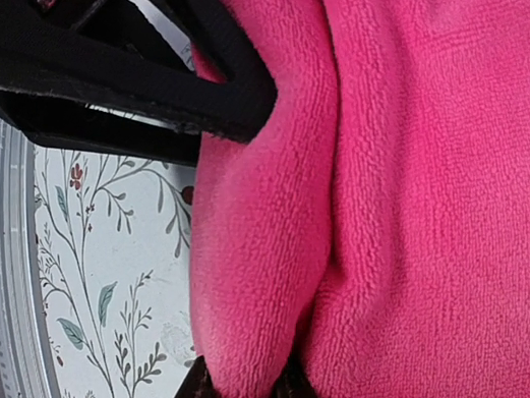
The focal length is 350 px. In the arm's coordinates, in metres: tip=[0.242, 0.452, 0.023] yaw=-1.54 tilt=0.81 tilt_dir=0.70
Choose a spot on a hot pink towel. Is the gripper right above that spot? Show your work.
Hot pink towel: at (379, 239)
Where the gripper would land: (261, 359)
Gap right in the image ≈ 0.039 m
Gap up in the image ≈ 0.037 m
Image right, in the arm's axes = (cos(yaw), sin(yaw)) = (cos(-1.54), sin(-1.54)) = (0.031, -1.000)
Image up, in the arm's axes = (-sin(yaw), cos(yaw)) = (1.000, 0.031)
Move = gap right × image right + gap up × image up = 0.039 × (0.031, -1.000) + 0.037 × (1.000, 0.031) = (0.038, -0.038) m
Target = tip + move = (0.242, 0.452) + (0.038, -0.038) = (0.280, 0.414) m
Length of the move = √(0.038² + (-0.038)²) = 0.054 m
Lined up (within 0.02 m)? 0.054 ≥ 0.02, so no
